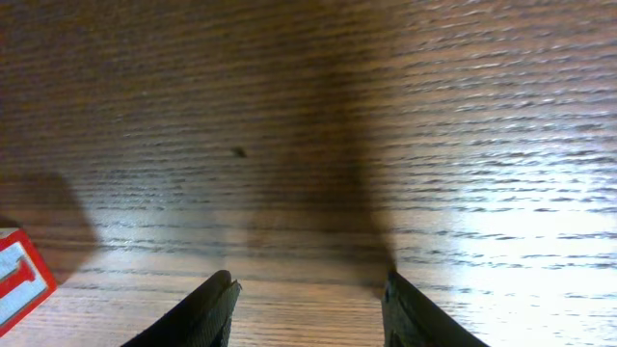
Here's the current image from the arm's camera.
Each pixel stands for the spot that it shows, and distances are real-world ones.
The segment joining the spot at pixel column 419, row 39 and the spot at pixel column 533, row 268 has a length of 6.9 centimeters.
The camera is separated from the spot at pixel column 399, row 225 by 8.7 centimeters.
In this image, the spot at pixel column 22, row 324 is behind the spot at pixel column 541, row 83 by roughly 7.6 centimeters.
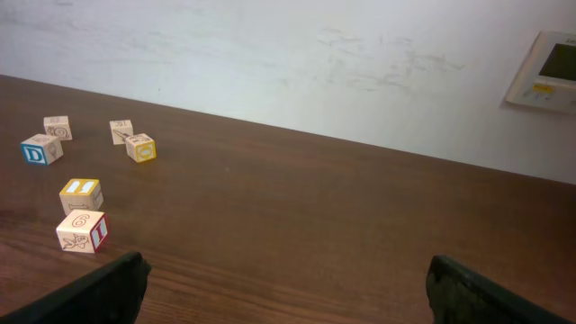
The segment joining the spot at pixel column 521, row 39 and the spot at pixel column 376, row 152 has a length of 30.7 centimeters.
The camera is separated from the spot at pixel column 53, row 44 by 60.8 centimeters.
